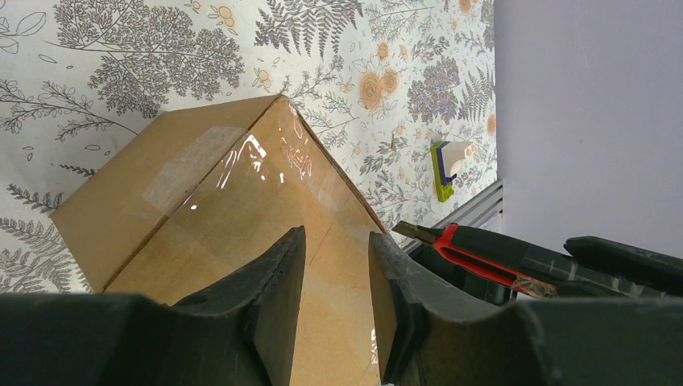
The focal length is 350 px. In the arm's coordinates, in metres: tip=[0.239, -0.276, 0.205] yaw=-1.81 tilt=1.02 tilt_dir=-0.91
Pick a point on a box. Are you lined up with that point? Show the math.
Box: at (226, 176)
Where the gripper would land if lowered straight down: (174, 196)
Gap right in the picture ≈ -0.032 m (as if seen from straight overhead; perspective puts the point's pixel right of the landing spot)
Gap up in the picture ≈ 0.027 m
Picture right, in the arm's axes = (cos(yaw), sin(yaw)) = (cos(-1.81), sin(-1.81)) = (-0.237, -0.972)
Picture up, in the arm's axes = (-sin(yaw), cos(yaw)) = (0.972, -0.237)
Move = gap right × picture right + gap up × picture up = -0.032 × (-0.237, -0.972) + 0.027 × (0.972, -0.237) = (0.034, 0.025) m
Target = tip + move = (0.239, -0.276) + (0.034, 0.025) = (0.273, -0.251) m
Length of the move = √(0.034² + 0.025²) = 0.042 m
Lined up (within 0.02 m)? 0.042 ≥ 0.02, so no
